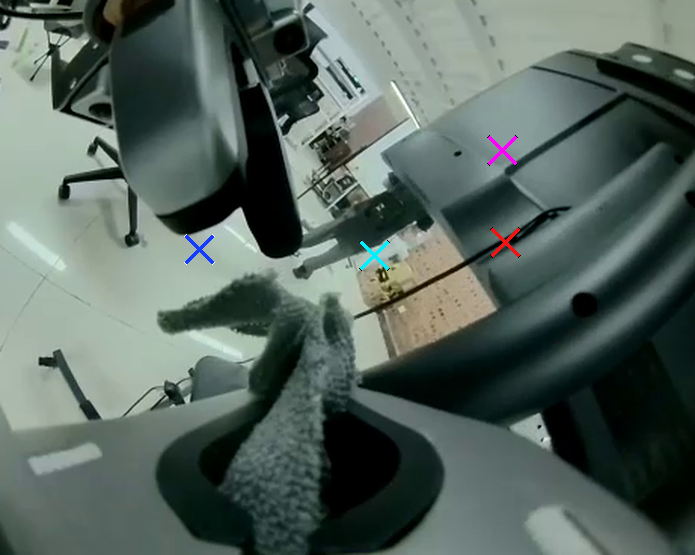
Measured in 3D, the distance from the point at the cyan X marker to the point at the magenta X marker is 322 centimeters.
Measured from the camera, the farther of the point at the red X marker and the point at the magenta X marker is the point at the magenta X marker.
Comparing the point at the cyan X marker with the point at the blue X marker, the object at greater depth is the point at the cyan X marker.
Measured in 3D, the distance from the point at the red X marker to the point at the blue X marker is 137 centimeters.
